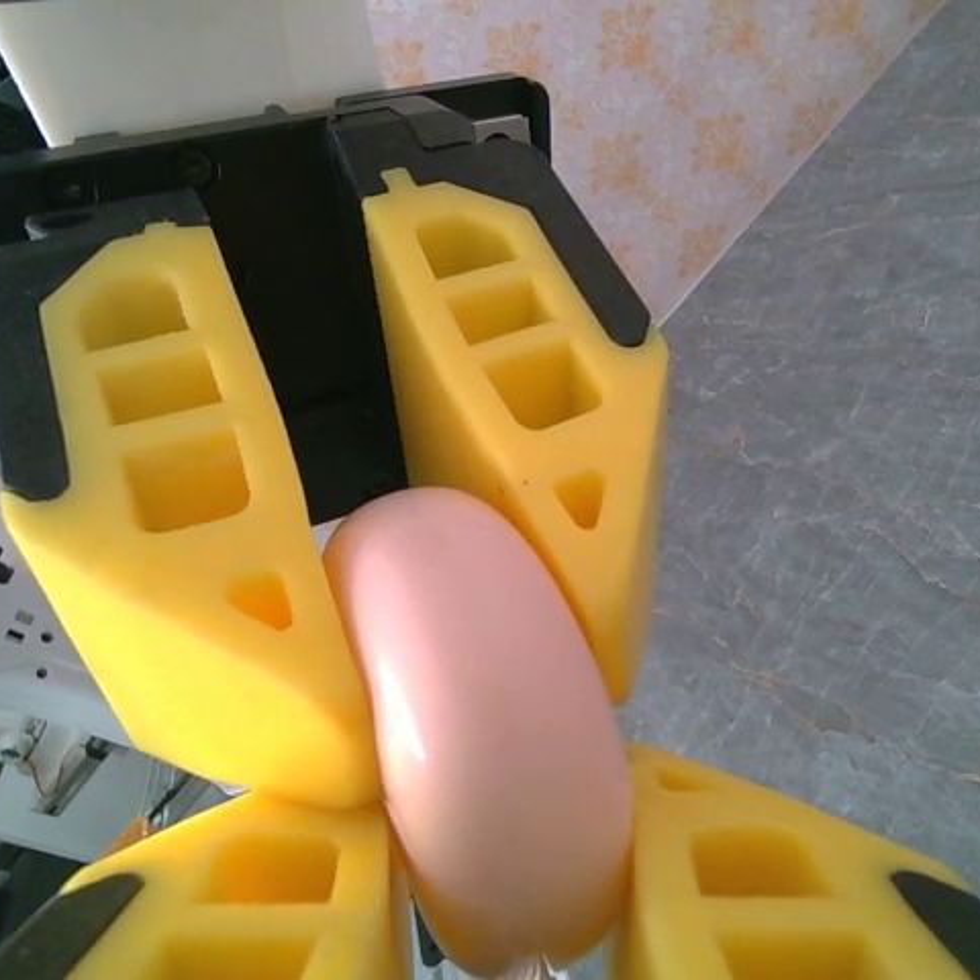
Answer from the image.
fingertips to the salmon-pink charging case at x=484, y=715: Left 0.3 cm, up 2.8 cm, back 2.0 cm.
